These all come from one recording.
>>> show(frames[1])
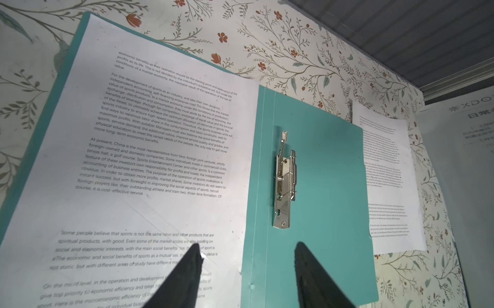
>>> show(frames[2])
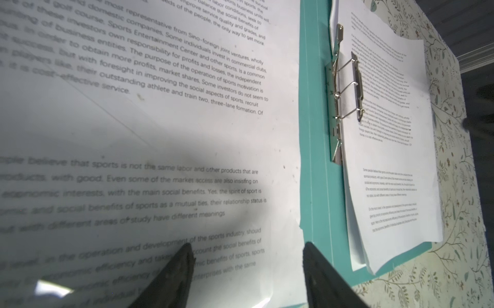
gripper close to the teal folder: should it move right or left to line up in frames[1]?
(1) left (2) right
(2) right
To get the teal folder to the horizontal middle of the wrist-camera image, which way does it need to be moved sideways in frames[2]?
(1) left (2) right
(1) left
